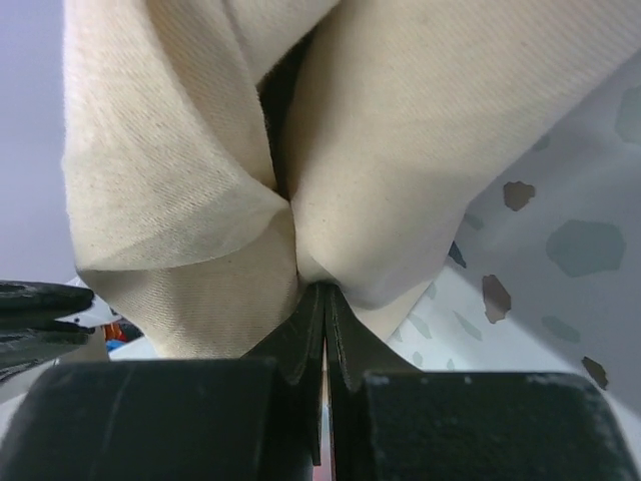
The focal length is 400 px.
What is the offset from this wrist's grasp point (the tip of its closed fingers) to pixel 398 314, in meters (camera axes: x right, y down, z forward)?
(0.034, 0.013, 0.033)

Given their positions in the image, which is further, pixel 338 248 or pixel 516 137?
pixel 338 248

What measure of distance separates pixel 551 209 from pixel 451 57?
5.7cm

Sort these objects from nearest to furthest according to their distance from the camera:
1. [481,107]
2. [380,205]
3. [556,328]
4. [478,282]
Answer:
[481,107] < [380,205] < [556,328] < [478,282]

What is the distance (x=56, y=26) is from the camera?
53.9 centimetres

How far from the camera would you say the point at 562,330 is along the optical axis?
117 millimetres

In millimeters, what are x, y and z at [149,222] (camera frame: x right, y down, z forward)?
(-37, -5, 81)

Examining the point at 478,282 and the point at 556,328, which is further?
the point at 478,282

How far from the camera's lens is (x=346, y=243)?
109 mm

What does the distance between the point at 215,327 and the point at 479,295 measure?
92mm

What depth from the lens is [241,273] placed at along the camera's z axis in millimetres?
112

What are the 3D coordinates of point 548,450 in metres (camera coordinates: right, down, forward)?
(0.017, 0.015, 0.029)

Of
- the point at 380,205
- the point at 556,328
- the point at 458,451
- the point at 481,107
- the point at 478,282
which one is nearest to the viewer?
the point at 458,451

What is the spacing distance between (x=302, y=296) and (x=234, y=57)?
0.260ft

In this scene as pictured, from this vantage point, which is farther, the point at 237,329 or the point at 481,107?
the point at 237,329

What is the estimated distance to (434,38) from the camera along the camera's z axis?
6.6cm

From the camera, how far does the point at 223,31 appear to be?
0.07 m

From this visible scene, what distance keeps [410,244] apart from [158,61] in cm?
7.5

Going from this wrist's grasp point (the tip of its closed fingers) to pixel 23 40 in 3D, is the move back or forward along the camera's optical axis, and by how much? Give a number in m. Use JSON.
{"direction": "forward", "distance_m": 0.380}

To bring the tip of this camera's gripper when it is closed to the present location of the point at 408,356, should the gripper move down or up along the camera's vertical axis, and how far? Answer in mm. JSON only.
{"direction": "down", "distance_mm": 41}

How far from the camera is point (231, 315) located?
11.6cm

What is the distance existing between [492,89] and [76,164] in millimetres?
80

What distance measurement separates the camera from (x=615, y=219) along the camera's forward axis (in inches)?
3.57

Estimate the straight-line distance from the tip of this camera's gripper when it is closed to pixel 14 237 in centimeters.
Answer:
73.2

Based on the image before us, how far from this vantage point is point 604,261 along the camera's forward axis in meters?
0.10

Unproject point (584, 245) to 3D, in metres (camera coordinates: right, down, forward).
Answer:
(0.065, 0.000, 0.100)
